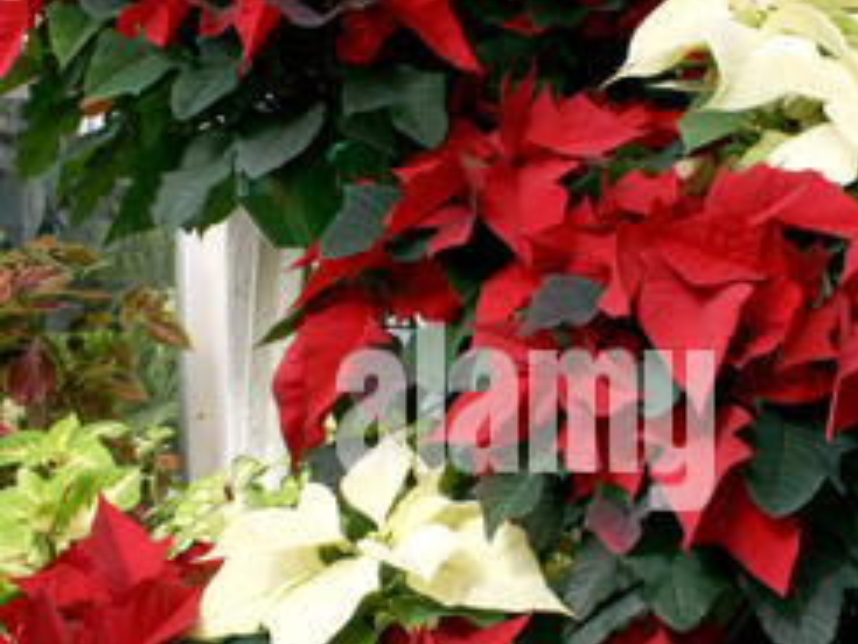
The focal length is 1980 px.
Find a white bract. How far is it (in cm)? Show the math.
Pixel: (348, 572)
Endpoints: (208, 586), (523, 533)
Span in pixels = √((523 - 208)² + (586 - 533)²) = 319 px
True span ≈ 24.9 cm
Distance = focal length × true span / span in pixels = 1980 × 24.9 / 319 = 154.6 cm
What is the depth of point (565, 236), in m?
1.464
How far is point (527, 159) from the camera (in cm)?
154.5
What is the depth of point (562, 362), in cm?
143.0
